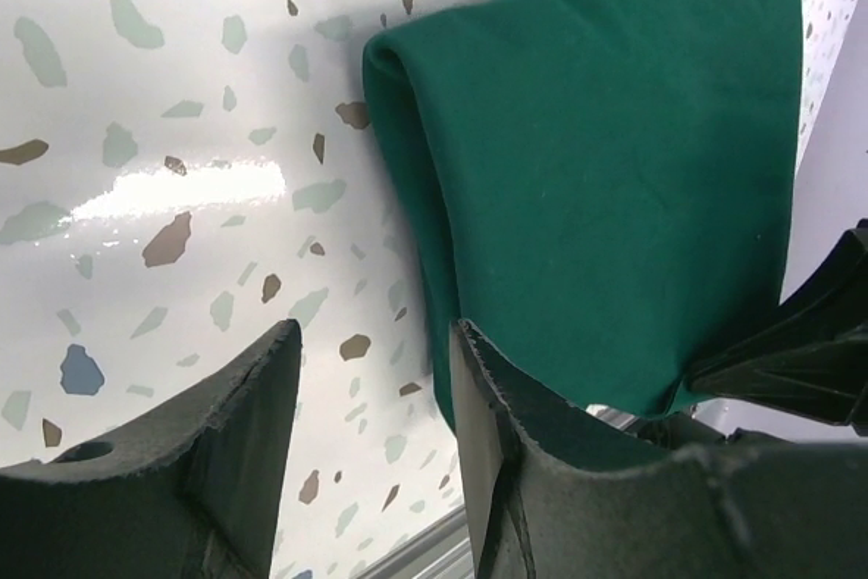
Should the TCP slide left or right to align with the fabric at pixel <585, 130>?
Right.
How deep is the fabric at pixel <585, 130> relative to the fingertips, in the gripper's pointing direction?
5.1 inches.
